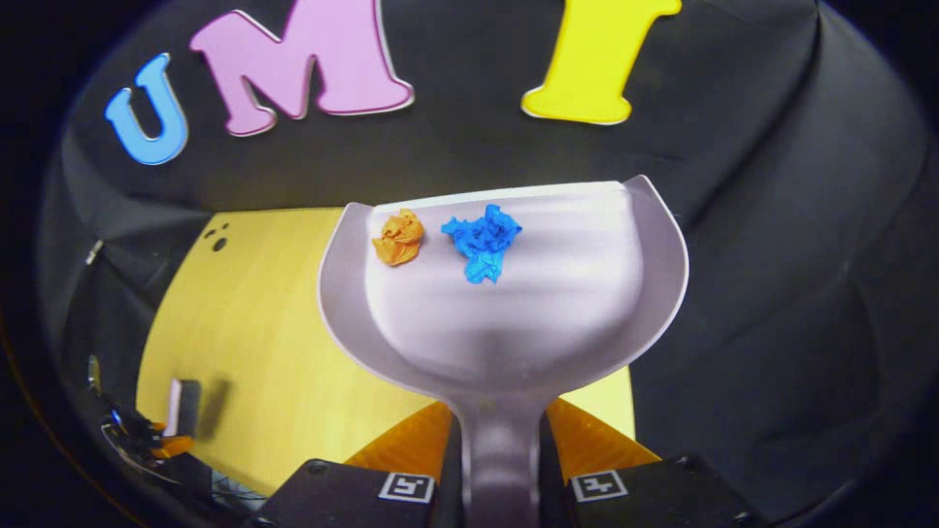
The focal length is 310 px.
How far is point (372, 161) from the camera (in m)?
0.401
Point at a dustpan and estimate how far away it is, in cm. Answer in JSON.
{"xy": [489, 345], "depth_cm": 16.5}
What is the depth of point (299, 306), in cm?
42.8
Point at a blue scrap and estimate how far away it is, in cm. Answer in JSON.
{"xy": [485, 236], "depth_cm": 18.8}
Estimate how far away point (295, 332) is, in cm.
40.3
